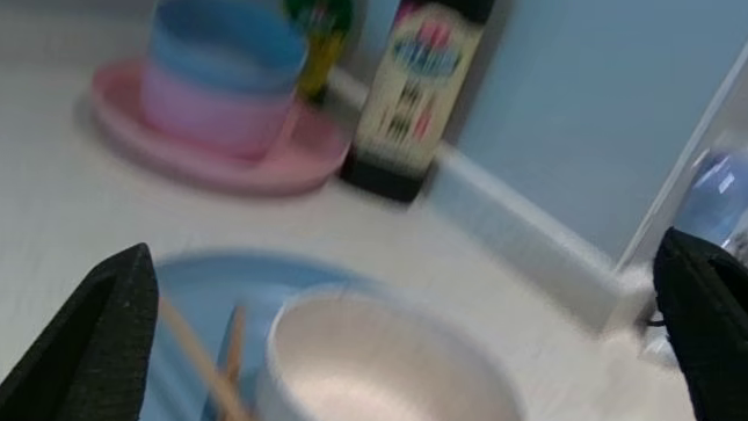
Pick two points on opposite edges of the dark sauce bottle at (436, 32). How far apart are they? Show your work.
True size ≈ 6.4 cm
Edge pixels: (394, 18), (475, 46)
Apparent size = √((475 − 394)² + (46 − 18)²) = 86 px
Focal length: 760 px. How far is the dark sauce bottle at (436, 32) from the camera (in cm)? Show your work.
Depth = focal length × true size / apparent size = 760 × 6.4 / 86 = 56.6 cm
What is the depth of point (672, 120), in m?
0.494
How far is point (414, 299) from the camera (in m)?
0.495
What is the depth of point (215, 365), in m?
0.355
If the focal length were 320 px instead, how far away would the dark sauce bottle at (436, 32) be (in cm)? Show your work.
Depth = focal length × true size / apparent size = 320 × 6.4 / 86 = 23.8 cm
